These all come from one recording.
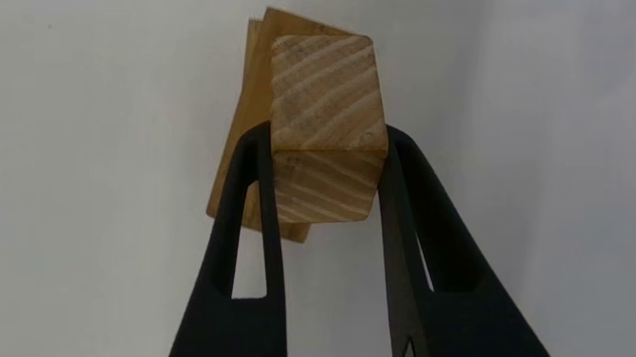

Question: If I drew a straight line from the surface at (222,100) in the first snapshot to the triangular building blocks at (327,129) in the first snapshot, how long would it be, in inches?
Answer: 2.8

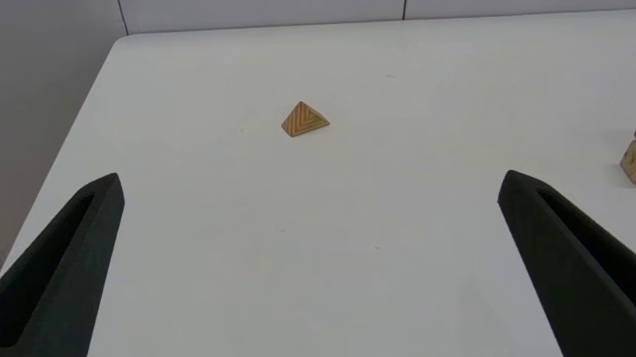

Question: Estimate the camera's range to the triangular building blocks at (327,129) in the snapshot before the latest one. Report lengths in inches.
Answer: 4.3

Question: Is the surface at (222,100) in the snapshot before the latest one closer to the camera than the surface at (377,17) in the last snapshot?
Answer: yes

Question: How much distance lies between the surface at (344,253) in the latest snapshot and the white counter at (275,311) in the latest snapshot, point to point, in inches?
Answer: 3.1

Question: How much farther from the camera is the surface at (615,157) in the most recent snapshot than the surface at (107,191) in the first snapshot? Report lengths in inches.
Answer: 13.1

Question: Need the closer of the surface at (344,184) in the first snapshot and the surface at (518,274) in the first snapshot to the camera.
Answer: surface at (344,184) in the first snapshot

